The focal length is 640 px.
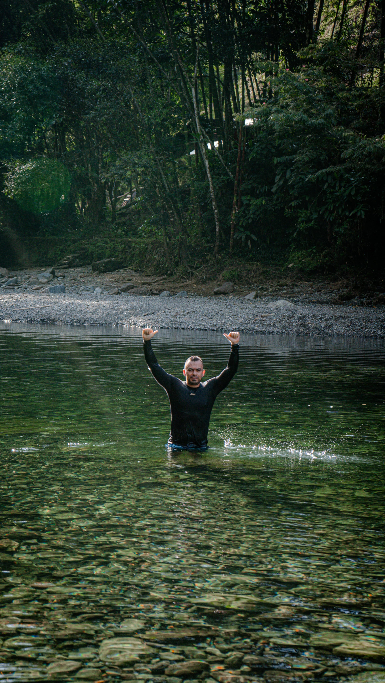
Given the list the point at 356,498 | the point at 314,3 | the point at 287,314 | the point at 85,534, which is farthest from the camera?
the point at 314,3

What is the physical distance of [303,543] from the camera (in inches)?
168

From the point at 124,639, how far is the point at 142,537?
1.30 m

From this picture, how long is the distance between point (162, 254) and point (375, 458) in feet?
80.4

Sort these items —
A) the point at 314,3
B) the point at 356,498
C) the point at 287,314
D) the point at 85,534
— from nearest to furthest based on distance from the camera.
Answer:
the point at 85,534 → the point at 356,498 → the point at 287,314 → the point at 314,3

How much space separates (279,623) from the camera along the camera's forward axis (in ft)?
10.5

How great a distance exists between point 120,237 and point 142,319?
13705 mm

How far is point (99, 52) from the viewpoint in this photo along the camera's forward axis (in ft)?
94.0

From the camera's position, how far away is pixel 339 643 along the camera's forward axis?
3014 mm

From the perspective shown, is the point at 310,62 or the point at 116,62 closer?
the point at 310,62

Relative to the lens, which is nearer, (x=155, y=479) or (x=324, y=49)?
(x=155, y=479)

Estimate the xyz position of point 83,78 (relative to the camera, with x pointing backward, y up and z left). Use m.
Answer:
(-29.08, 11.93, 4.96)

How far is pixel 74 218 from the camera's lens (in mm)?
37562

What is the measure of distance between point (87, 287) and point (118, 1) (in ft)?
39.1

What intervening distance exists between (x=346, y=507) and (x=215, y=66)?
27.3 metres

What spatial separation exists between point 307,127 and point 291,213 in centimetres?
468

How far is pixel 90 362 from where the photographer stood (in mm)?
13055

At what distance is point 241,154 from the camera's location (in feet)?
86.7

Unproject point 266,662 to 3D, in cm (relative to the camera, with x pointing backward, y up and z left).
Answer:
(-284, -142, -33)

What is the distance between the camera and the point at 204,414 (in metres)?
6.92

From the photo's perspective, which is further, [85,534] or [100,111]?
[100,111]

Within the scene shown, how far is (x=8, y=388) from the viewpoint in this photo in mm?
10422

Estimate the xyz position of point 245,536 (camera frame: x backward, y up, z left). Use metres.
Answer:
(-4.39, -1.33, -0.36)
